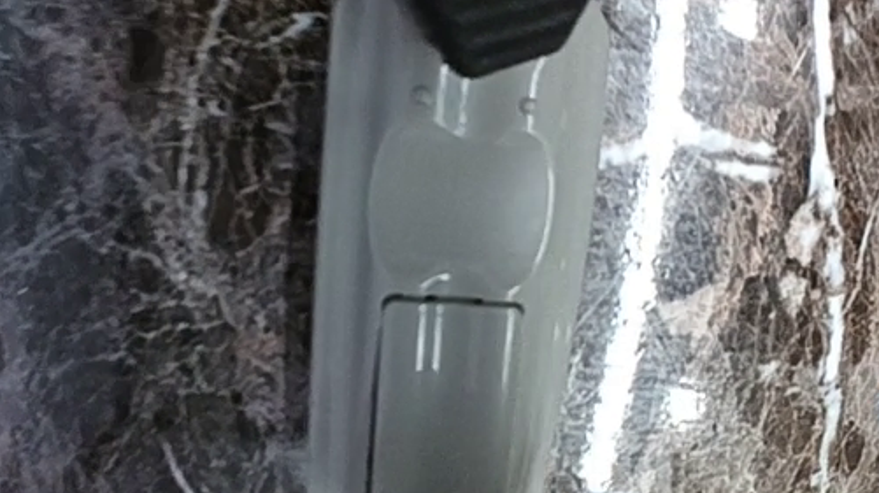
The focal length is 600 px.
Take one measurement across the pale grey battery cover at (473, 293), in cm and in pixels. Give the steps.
Real size ≈ 4.7 cm
Edge pixels: (317, 282), (578, 301)
Size in pixels = √((578 − 317)² + (301 − 282)²) = 262 px
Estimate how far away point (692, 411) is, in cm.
12.7
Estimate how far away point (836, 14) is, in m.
0.107
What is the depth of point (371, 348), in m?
0.102
